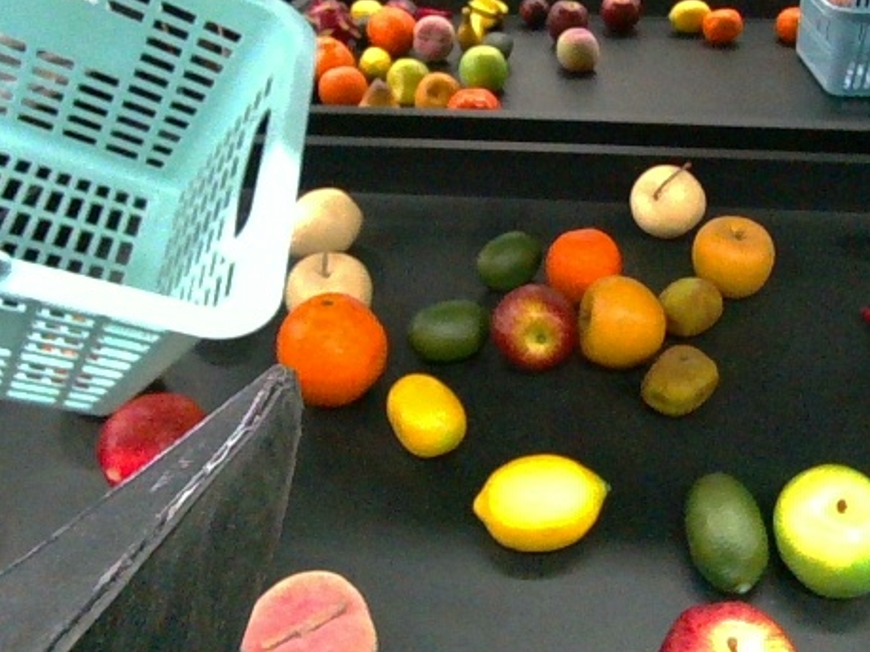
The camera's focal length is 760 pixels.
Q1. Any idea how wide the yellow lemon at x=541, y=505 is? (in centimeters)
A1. 8.0cm

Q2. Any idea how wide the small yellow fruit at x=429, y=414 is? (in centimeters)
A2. 6.0cm

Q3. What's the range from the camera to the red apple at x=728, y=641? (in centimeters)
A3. 43.1cm

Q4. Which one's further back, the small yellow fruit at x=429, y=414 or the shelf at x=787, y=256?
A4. the shelf

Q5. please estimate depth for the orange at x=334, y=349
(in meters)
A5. 0.646m

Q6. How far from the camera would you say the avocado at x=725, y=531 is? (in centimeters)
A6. 52.5cm

